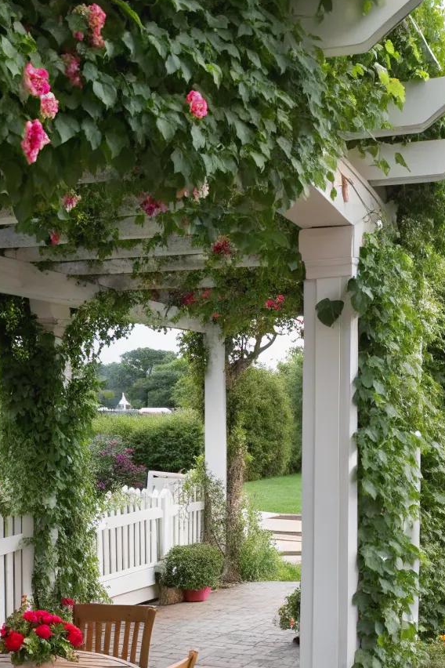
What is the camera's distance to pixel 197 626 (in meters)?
8.17

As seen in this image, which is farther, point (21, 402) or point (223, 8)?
point (21, 402)

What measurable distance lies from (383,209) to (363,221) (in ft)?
1.76

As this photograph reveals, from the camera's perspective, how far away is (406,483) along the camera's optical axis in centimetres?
395

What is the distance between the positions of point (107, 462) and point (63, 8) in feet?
35.6

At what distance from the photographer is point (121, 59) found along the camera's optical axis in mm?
2294

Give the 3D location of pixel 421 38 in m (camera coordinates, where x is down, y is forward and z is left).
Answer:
(-1.13, 3.76, -0.76)

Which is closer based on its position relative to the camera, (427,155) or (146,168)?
(146,168)

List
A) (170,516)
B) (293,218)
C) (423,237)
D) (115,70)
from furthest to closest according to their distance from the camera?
(170,516), (423,237), (293,218), (115,70)

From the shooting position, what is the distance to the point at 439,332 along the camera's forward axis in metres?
7.07

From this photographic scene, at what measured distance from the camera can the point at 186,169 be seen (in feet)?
7.89

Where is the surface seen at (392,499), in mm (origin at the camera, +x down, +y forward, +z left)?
(670, 3755, -686)

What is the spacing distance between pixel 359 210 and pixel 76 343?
391cm

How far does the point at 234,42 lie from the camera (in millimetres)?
2617

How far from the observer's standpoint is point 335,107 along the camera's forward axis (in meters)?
3.13

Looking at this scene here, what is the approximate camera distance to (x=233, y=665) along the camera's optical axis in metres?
6.96

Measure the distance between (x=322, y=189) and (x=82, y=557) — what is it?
4.97m

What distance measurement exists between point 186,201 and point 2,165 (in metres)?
0.93

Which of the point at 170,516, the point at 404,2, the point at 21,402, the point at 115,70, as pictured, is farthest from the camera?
the point at 170,516

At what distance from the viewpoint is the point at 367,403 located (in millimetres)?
3650

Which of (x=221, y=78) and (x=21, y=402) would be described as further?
(x=21, y=402)

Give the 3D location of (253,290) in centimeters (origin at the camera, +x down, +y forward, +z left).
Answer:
(-32, 712, -23)

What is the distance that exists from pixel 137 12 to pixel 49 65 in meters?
0.35
